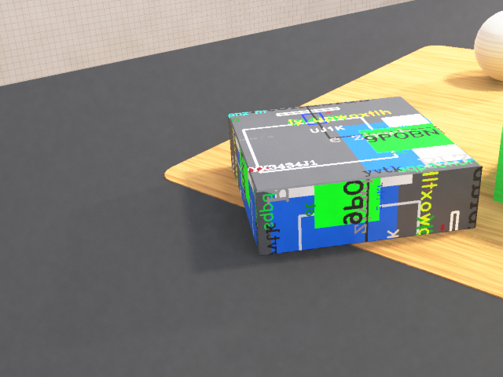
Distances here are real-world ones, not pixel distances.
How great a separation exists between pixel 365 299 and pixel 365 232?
0.054 metres

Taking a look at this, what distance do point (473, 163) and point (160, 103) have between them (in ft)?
1.113

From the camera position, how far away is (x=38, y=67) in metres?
2.724

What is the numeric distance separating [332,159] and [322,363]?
0.436 feet

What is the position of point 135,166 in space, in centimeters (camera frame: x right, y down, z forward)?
(-8.7, -1.7, 48.6)

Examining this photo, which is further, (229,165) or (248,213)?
(229,165)

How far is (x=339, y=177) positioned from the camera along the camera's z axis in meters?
0.352

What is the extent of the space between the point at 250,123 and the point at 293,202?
10.2 centimetres

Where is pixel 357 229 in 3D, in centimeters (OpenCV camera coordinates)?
(6.0, 2.3, 36.3)

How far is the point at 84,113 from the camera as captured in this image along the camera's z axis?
0.602 m

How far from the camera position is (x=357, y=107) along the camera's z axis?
45.3 cm

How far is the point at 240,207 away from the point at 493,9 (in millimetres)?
659

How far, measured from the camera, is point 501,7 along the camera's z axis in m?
0.920

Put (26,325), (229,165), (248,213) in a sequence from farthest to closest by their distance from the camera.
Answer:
(229,165) > (248,213) > (26,325)

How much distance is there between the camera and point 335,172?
35.9cm

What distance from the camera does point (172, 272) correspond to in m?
0.354

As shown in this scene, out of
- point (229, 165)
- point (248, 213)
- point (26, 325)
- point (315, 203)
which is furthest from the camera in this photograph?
point (229, 165)

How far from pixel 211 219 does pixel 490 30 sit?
34.5cm

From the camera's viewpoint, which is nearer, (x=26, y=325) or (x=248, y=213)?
(x=26, y=325)

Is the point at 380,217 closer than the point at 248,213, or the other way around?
the point at 380,217

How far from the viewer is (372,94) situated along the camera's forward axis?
60.3 centimetres

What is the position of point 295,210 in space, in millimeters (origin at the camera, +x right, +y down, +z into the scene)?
(24, 12, 352)

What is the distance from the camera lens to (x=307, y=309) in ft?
1.040
